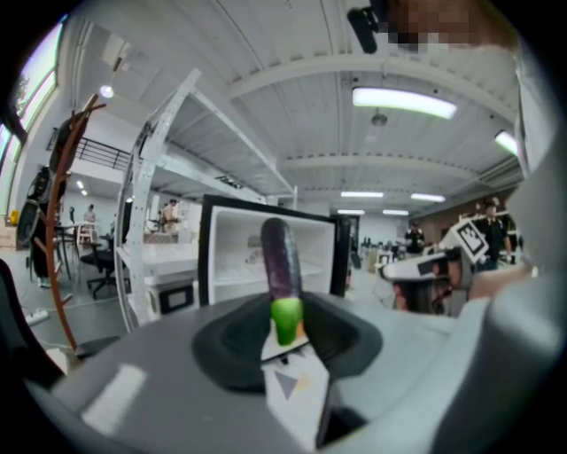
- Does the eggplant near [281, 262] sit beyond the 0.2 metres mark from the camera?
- no
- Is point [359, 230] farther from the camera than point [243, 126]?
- yes
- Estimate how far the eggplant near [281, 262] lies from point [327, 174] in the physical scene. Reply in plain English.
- Around 3.78 metres.
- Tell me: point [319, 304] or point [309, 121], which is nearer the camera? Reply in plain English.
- Pretty sure it's point [319, 304].
